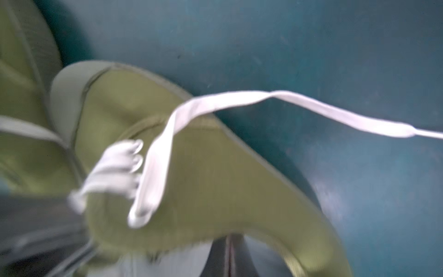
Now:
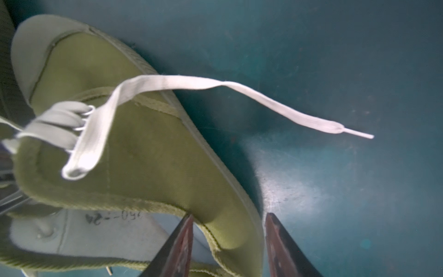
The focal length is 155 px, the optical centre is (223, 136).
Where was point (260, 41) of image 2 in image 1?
[318, 44]
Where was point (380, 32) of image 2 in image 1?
out of view
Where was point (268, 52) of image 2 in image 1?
[328, 54]
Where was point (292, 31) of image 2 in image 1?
[354, 31]
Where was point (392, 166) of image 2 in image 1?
out of view
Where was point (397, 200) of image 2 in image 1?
out of view
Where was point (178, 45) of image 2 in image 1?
[228, 54]
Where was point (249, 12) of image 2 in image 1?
[305, 15]
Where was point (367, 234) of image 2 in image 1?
out of view
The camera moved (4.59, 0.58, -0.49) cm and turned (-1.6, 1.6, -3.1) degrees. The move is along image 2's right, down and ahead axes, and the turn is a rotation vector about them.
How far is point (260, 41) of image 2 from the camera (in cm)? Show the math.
In image 1: (318, 44)
Lens distortion: small, but non-square pixels can throw off triangulation
Depth by eye ~ 13.0 cm
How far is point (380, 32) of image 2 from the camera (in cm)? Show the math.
In image 1: out of view, so can't triangulate
Depth by eye ~ 11.4 cm
